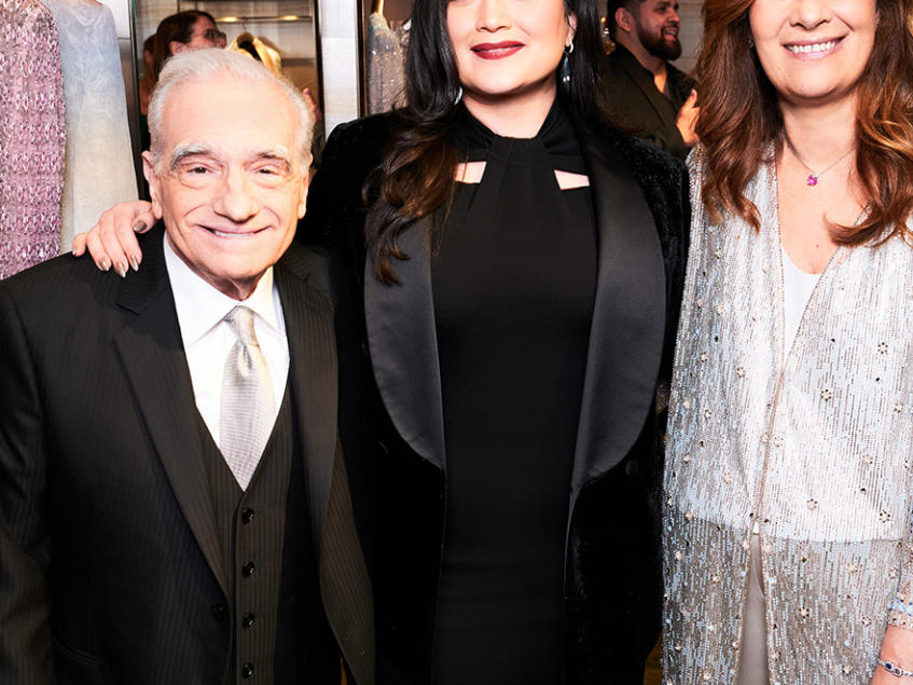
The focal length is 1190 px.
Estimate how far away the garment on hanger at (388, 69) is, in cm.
343.0
